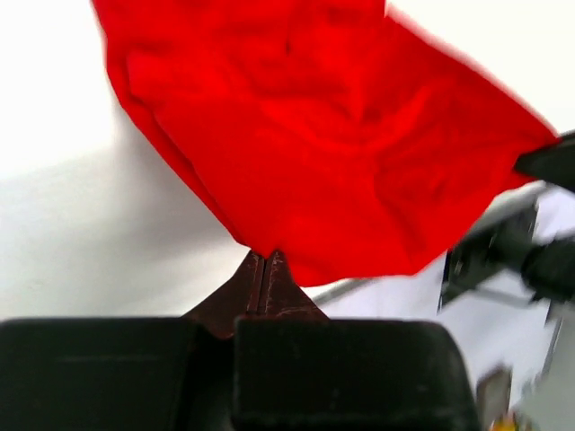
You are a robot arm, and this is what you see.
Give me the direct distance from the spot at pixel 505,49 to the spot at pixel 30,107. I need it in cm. Close to 48.3 centimetres.
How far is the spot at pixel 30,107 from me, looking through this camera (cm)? The depth is 22.1 centimetres.
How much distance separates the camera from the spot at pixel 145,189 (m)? Approximately 0.272 metres.
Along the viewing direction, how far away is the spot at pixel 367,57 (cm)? Depth: 26.8 centimetres.
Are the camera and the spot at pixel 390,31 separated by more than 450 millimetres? no
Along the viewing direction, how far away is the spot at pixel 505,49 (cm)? 41.2 centimetres or so.
